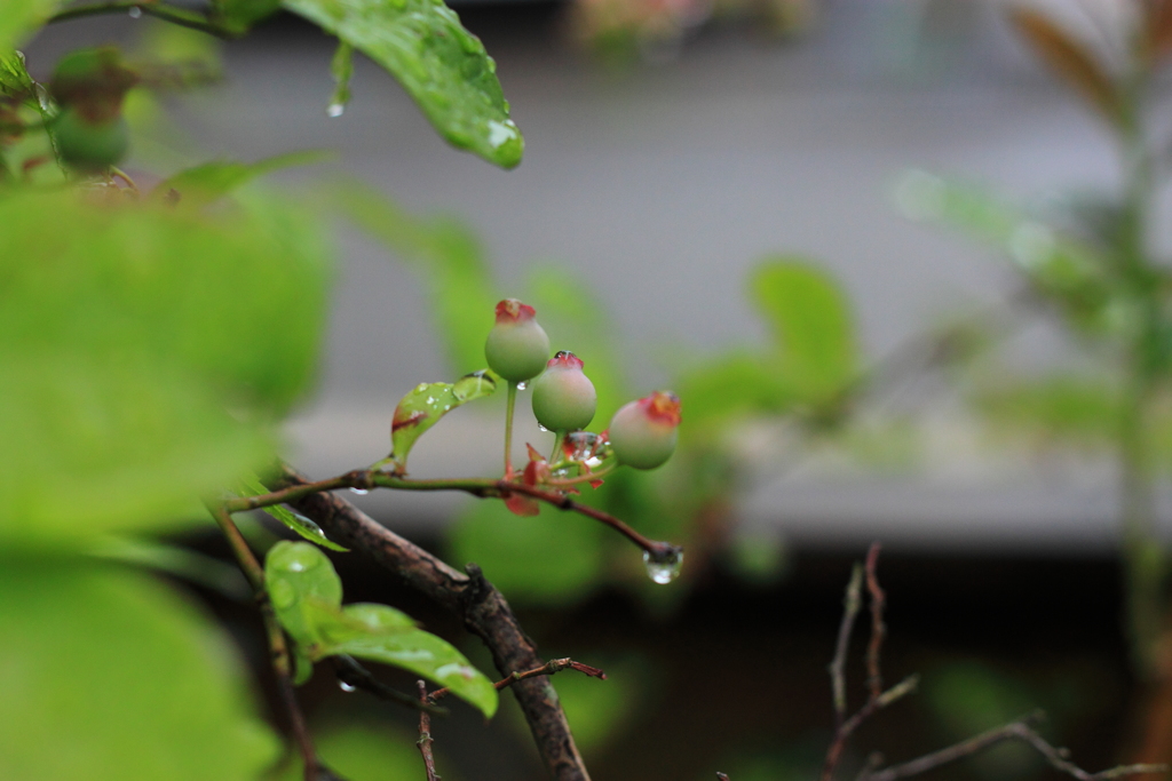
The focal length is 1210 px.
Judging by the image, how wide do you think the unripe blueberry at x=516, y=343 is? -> 0.3 in
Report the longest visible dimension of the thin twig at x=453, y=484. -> 2.0 in
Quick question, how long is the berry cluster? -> 1.0 in
